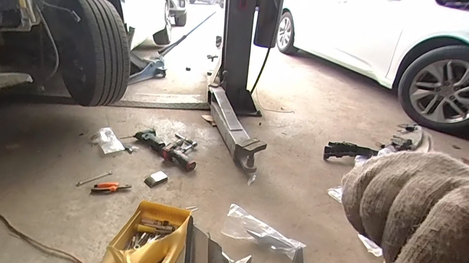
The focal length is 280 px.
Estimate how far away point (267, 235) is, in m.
0.950
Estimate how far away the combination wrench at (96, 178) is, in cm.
124.6
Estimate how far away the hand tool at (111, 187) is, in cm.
118.6
